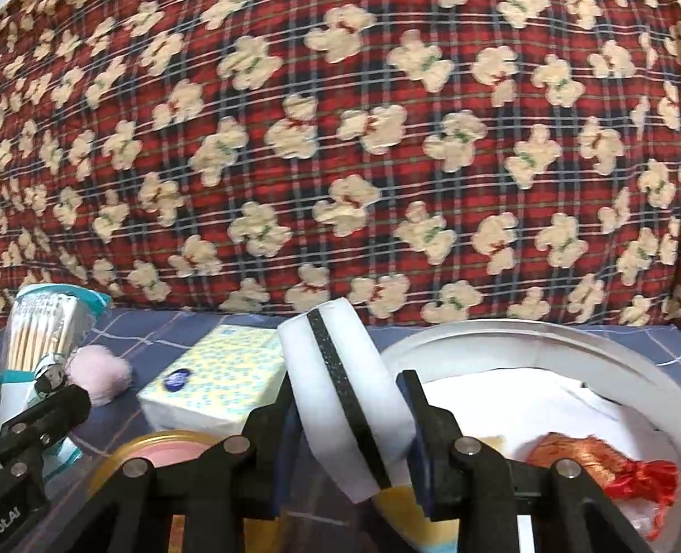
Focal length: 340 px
Which has the larger depth value, point x=409, y=388 or point x=215, y=409?
Answer: Point x=215, y=409.
How far apart are point x=329, y=327 and point x=215, y=409 in real space, point to point? A rough figure will do.
Answer: 0.14 m.
I'd like the distance from the camera to point x=541, y=219. A rough figure will do.
Answer: 0.38 m.
How far are point x=409, y=388 and point x=564, y=142 from each other? A rough figure will do.
Answer: 0.41 m.
Calculate the distance from point x=291, y=537 to point x=541, y=219. A rough figure will do.
Answer: 0.43 m.
